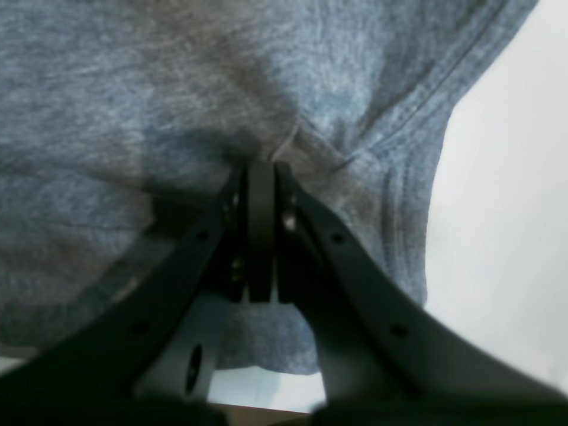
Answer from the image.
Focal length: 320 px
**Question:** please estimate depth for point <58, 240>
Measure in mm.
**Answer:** 128 millimeters.

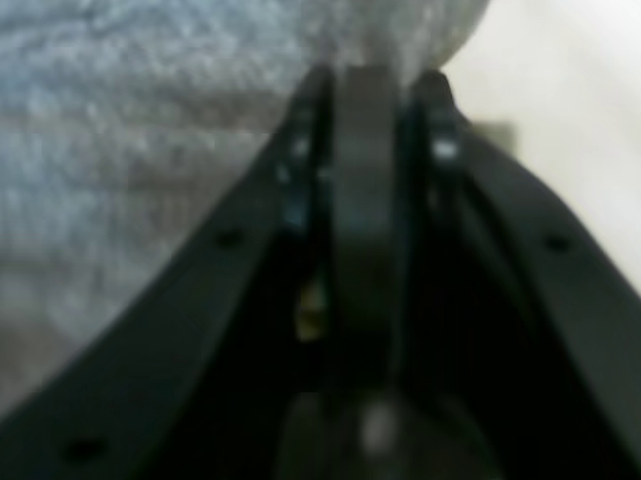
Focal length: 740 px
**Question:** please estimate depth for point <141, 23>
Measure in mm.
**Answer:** 126 millimeters.

